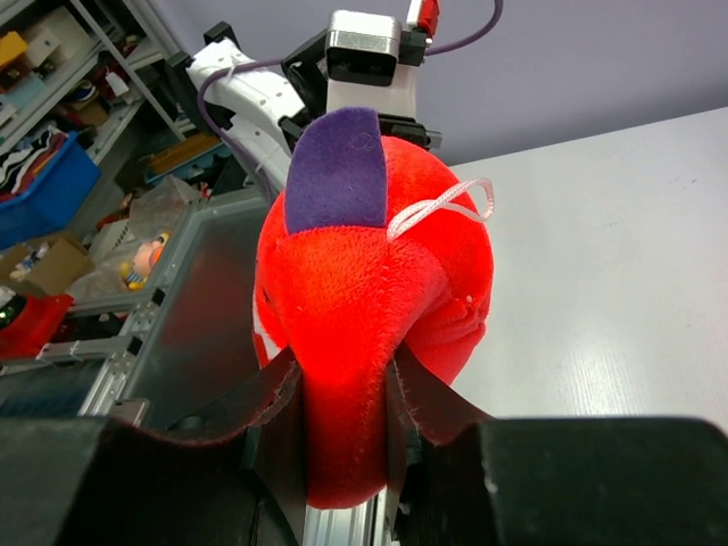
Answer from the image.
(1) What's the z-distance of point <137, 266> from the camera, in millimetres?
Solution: 1278 mm
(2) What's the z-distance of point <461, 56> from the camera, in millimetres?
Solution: 729 mm
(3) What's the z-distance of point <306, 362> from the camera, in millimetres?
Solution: 107 mm
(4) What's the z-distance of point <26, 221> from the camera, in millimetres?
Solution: 1621 mm
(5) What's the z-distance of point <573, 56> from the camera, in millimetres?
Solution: 704 mm
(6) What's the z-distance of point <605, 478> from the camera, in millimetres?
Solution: 31 mm
